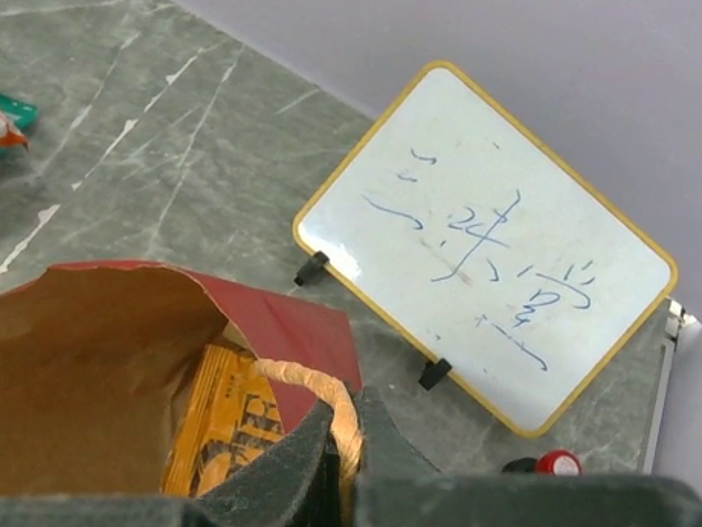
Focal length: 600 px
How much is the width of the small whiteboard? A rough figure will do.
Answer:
21 cm
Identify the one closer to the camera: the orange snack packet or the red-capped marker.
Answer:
the orange snack packet
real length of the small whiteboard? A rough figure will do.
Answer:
30 cm
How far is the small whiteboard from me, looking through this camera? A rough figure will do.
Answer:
54 cm
